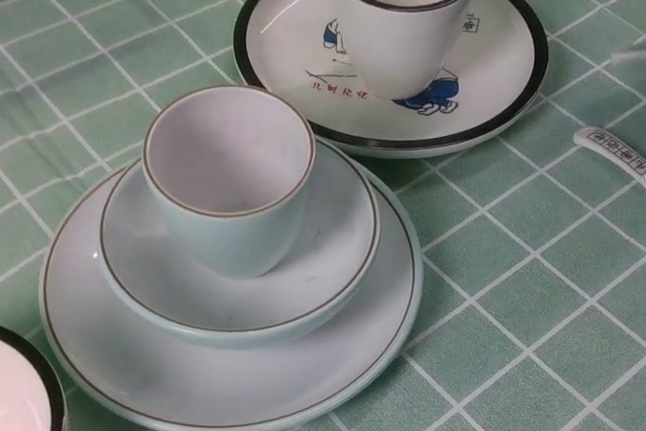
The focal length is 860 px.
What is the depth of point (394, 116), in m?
0.508
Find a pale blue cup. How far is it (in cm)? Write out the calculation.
Location: (231, 137)
Edge pixels: (209, 266), (241, 85)
Apparent size = √((241 − 209)² + (266 − 85)²) = 184 px
Real size ≈ 8.3 cm
Depth = focal length × real size ÷ apparent size = 860 × 8.3 ÷ 184 = 38.8 cm
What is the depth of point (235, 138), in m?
0.398
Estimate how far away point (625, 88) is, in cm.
54.5
